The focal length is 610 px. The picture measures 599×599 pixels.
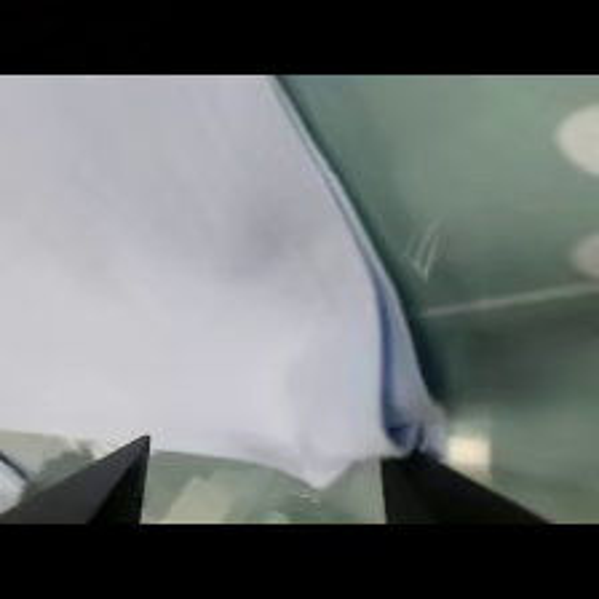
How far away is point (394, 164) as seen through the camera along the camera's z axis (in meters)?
0.124

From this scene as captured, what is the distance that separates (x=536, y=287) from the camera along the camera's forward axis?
0.128 metres

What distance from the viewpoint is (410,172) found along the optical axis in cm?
12.3

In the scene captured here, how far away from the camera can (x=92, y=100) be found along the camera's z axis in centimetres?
15.0

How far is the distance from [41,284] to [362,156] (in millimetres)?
147

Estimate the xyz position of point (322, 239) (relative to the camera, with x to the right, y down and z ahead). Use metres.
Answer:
(0.015, -0.022, 0.145)

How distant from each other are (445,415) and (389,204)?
6.9 centimetres

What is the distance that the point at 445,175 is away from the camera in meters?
0.120

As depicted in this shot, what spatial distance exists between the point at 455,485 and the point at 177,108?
0.112 meters

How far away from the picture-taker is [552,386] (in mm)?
146

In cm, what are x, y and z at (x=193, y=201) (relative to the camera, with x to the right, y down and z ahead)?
(-1.7, -3.4, 15.7)

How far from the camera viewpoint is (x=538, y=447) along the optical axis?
16.3 centimetres

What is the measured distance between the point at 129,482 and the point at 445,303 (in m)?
0.097

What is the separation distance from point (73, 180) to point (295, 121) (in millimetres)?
79

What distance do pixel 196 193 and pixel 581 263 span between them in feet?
0.292

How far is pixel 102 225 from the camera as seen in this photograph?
0.610 ft

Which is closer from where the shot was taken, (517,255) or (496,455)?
(517,255)

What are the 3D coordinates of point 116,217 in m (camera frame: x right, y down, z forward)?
(-0.042, -0.034, 0.179)

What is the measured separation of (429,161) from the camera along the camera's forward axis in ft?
0.393
